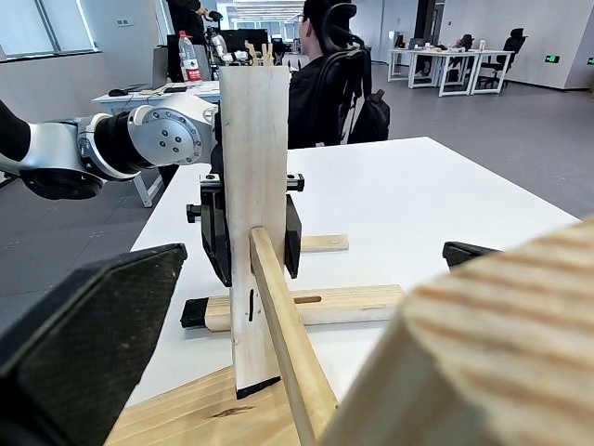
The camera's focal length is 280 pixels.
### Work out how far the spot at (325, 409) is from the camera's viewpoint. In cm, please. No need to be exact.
8

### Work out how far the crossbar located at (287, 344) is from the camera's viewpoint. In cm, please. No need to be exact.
10

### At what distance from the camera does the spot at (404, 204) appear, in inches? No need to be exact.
20

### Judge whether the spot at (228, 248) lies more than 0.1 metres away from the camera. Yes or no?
Yes.

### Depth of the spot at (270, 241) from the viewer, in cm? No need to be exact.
17

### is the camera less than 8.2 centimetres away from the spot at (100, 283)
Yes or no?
Yes.

